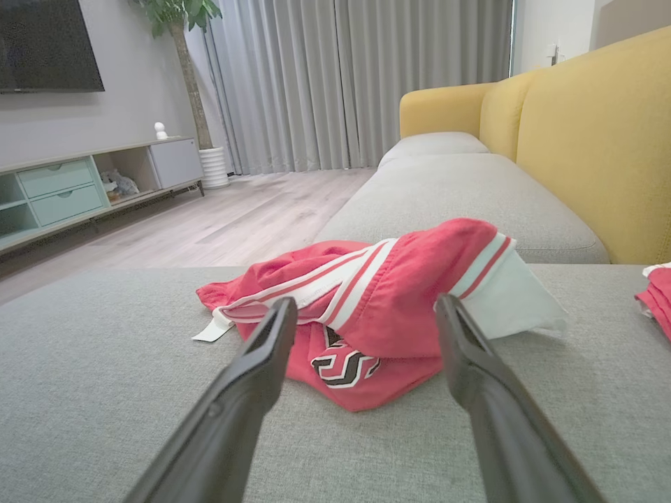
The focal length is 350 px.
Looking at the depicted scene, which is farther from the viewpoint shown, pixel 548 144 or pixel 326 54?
pixel 326 54

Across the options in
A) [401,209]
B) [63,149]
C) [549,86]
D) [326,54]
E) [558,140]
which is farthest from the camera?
[326,54]

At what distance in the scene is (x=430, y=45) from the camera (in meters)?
3.27

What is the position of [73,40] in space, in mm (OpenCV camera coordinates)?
(-1687, -1364, 2371)

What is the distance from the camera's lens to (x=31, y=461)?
231 mm

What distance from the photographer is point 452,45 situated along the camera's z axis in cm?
323.0

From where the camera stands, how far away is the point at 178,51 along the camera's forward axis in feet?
10.31

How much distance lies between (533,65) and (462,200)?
2241 mm

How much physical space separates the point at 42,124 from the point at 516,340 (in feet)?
9.62

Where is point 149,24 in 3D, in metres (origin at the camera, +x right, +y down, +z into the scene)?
(-1.560, -1.903, 3.094)

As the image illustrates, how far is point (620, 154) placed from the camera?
58.5 cm

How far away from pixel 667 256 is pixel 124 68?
11.470 feet

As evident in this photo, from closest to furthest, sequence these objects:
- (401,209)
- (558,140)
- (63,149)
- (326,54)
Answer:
(401,209) < (558,140) < (63,149) < (326,54)

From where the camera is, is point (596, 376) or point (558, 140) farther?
point (558, 140)

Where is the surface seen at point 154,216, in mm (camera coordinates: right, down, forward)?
(-1312, -246, 2618)

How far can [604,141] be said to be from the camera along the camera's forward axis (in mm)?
646

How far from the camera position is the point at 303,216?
7.172 ft

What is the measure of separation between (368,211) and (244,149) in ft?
11.85

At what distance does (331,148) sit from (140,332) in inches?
144.40

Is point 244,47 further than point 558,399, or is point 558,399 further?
point 244,47

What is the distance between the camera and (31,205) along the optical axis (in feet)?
6.16

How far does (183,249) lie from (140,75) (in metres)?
1.99

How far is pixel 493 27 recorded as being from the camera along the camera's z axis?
3097 millimetres
